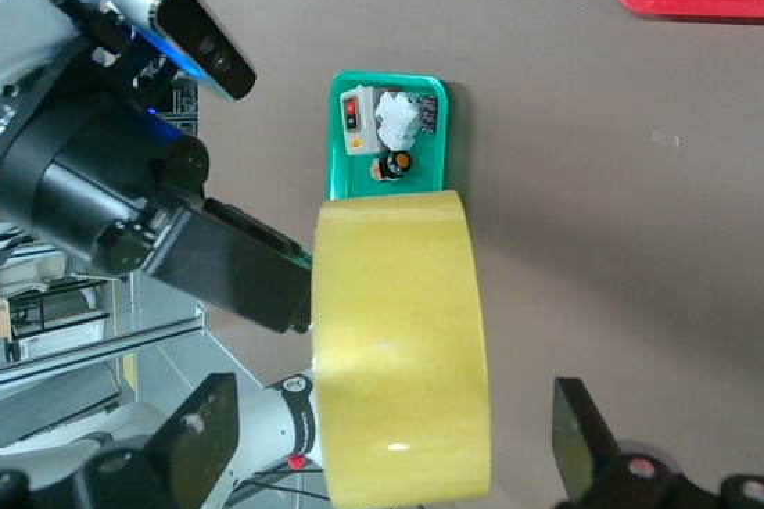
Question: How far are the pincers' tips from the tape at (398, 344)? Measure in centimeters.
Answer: 2.5

